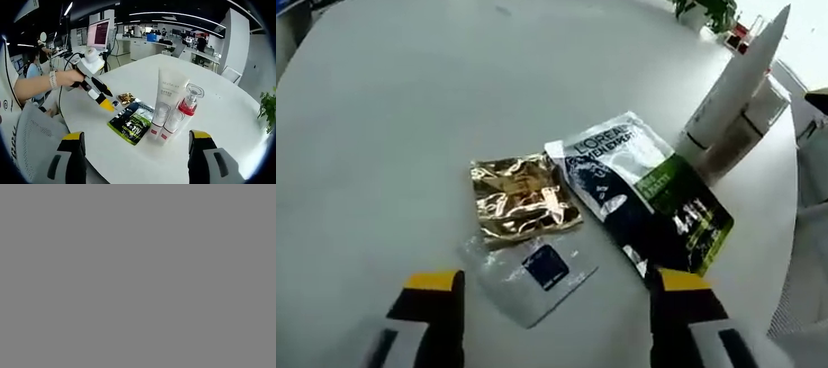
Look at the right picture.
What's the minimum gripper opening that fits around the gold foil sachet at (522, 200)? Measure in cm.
Roughly 5.9 centimetres
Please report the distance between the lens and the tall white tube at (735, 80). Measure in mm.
Roughly 136 millimetres
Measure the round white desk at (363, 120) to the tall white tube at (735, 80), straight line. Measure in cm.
Roughly 31.5 centimetres
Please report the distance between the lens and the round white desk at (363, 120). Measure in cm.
Roughly 15.9 centimetres
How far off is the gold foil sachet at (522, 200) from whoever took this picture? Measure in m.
Roughly 0.151 metres
